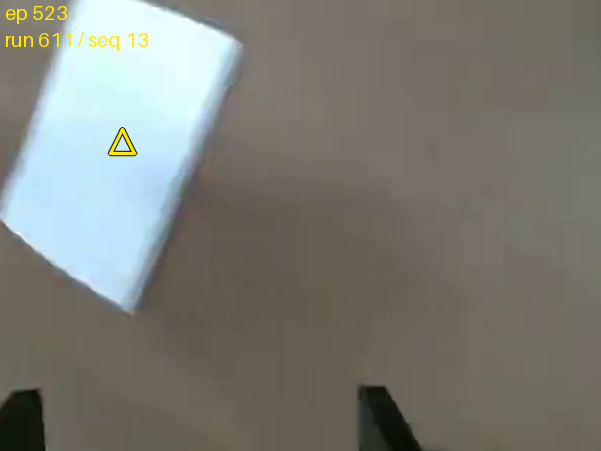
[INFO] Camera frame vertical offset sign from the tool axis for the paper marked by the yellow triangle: Up.
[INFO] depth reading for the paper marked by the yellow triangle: 414 mm.
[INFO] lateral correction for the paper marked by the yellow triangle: Left.
